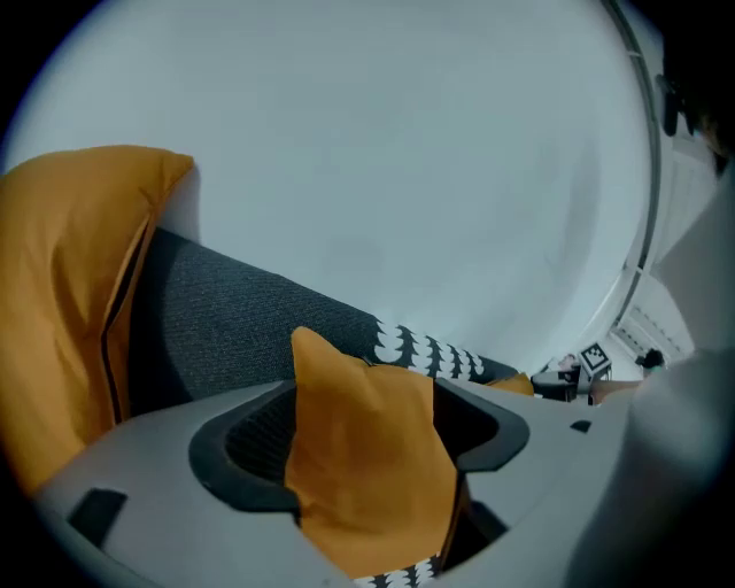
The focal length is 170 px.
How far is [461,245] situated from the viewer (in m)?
0.232

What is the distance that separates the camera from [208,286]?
14.9 cm

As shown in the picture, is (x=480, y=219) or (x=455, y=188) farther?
(x=480, y=219)

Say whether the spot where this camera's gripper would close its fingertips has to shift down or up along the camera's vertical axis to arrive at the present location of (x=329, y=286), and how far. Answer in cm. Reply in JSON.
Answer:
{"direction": "up", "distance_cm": 6.6}

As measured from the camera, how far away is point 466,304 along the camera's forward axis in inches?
11.68

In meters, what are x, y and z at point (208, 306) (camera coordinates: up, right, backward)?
(-0.011, -0.170, -0.146)

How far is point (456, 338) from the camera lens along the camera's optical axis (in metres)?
0.341

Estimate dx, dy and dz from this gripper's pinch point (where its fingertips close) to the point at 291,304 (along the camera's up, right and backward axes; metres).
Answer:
(0.043, -0.099, -0.085)

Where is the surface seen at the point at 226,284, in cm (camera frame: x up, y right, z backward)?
(1.3, -15.7, -16.2)

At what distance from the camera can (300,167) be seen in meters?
0.150

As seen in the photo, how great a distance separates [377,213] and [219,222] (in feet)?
0.613

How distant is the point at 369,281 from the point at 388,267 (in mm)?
33

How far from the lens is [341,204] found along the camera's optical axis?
18.0 centimetres

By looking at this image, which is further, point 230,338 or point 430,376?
point 430,376

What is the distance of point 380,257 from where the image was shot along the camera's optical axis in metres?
0.222

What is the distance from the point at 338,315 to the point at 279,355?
0.086m

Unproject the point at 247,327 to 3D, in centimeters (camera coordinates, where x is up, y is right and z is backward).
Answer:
(-3.4, -12.9, -16.3)

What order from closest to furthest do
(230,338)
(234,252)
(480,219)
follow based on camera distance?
(230,338) < (234,252) < (480,219)

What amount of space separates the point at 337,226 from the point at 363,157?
8.2 cm

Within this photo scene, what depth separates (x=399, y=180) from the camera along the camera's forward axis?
0.577ft

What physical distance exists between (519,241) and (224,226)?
45.0cm

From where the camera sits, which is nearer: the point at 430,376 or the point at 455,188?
the point at 455,188

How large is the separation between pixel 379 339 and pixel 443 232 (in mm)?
171

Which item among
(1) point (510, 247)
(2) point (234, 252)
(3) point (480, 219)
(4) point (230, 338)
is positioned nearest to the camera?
(4) point (230, 338)

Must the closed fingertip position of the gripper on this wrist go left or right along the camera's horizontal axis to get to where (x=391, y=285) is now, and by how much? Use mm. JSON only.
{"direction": "right", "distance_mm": 25}

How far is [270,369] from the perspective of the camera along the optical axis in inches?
6.66

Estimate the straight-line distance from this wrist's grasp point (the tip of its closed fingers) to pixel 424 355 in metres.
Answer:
0.182
